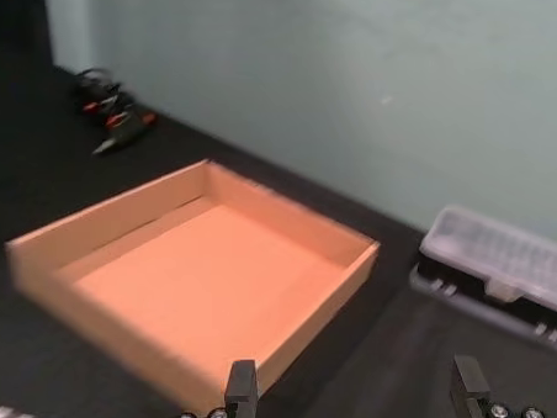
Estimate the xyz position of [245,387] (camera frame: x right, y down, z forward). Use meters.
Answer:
(-0.010, 0.054, 0.147)

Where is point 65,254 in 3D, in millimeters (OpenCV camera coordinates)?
(-166, 36, 394)

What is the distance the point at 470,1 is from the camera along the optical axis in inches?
25.91

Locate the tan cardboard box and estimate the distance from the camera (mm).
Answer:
[111, 316], 314 mm

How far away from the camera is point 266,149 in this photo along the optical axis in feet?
3.19

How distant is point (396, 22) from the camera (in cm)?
73.0

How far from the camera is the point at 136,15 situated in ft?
3.44

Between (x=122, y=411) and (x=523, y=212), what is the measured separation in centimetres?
64.3

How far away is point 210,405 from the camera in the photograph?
0.29 m

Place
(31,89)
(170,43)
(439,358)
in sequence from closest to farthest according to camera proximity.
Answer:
(439,358), (31,89), (170,43)

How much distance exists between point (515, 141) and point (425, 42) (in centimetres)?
20.0

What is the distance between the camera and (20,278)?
0.37 metres

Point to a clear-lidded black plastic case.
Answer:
[510,279]

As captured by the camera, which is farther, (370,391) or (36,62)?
(36,62)

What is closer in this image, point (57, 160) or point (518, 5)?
point (57, 160)

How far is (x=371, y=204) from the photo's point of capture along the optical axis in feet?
2.88

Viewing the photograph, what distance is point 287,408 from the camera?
0.32 metres

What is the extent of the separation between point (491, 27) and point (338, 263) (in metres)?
0.44

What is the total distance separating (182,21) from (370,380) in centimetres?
84.3
